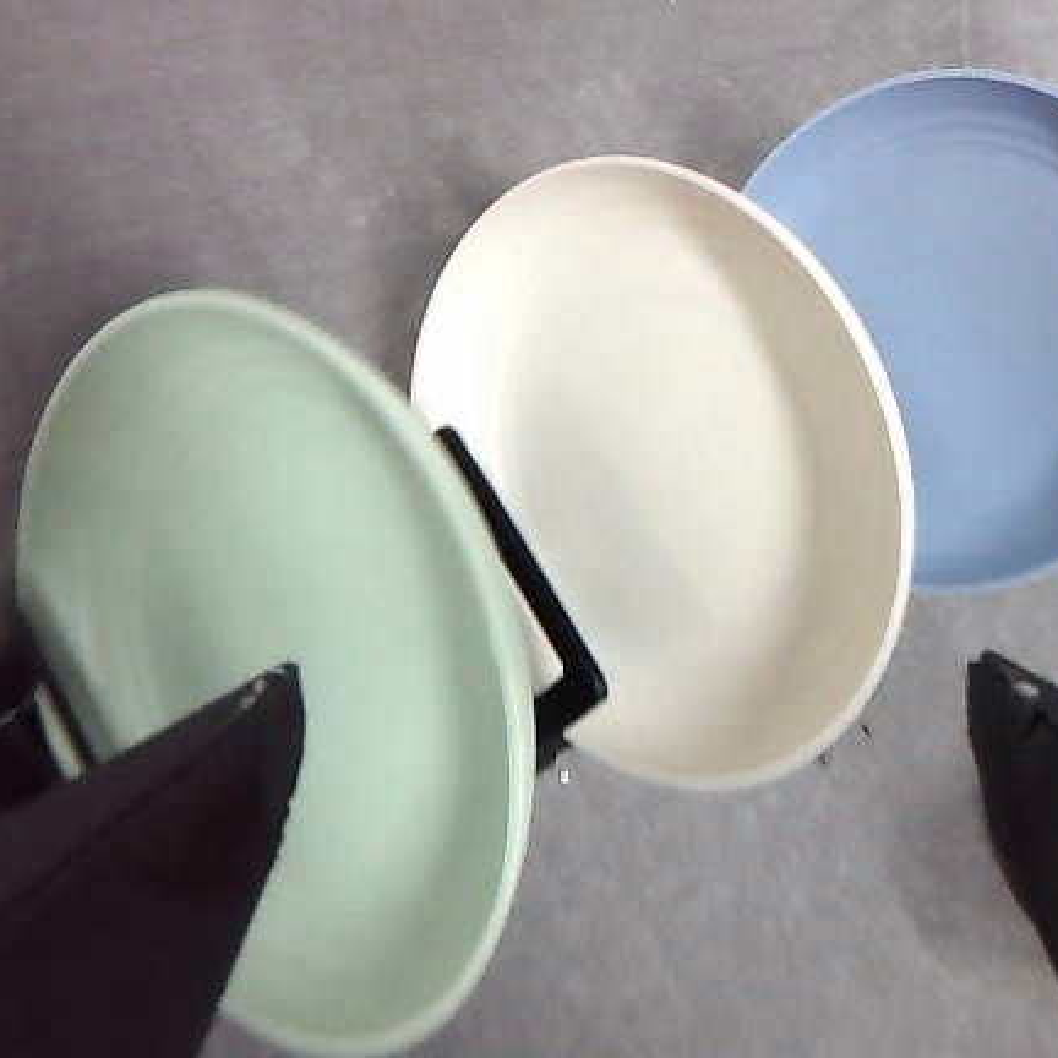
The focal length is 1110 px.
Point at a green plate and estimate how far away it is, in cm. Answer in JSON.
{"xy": [363, 642], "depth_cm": 29.8}
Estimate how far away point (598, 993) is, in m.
0.385
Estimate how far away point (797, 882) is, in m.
0.425
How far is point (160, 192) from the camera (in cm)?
47.1
